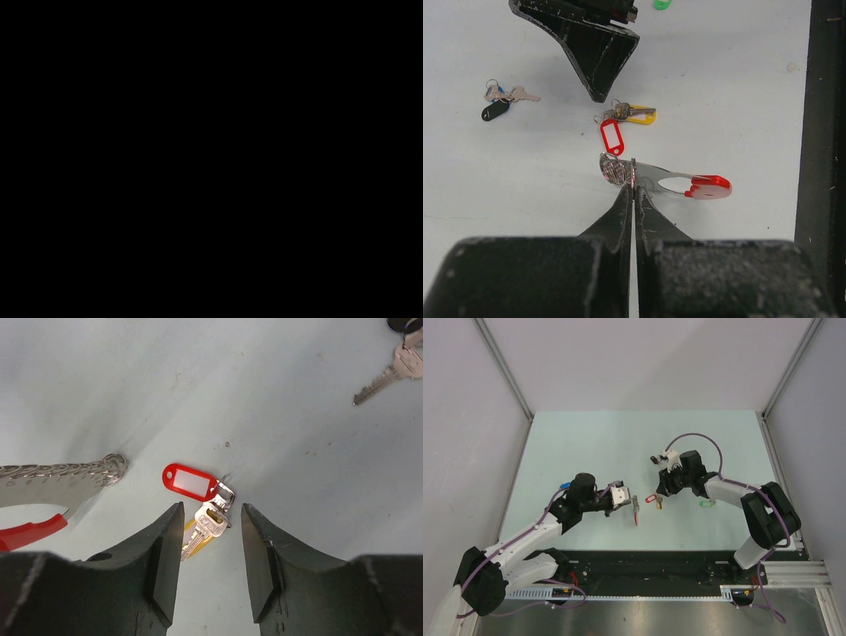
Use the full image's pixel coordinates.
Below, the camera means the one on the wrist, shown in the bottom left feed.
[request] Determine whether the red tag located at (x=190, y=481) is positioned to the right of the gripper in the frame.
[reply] No
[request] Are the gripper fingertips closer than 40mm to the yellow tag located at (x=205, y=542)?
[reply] No
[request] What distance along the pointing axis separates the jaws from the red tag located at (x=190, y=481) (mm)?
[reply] The red tag located at (x=190, y=481): 44mm.
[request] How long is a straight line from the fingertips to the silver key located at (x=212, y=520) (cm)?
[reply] approx 4.6cm
